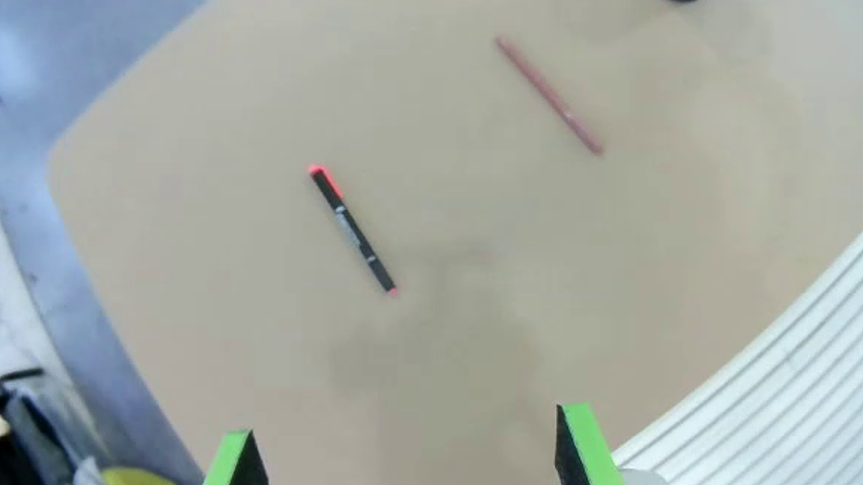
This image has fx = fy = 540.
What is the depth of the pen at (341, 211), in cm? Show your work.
True size ~ 13.3 cm
Opposite edges: (314, 165), (389, 292)
Size in the image = sqrt((389 - 314)**2 + (292 - 165)**2) = 147 px
Distance from the camera = focal length * true size / size in the image = 540 * 13.3 / 147 = 48.9 cm
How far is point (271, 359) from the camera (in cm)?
49.0
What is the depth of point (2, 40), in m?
1.633
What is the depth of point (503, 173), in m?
0.466
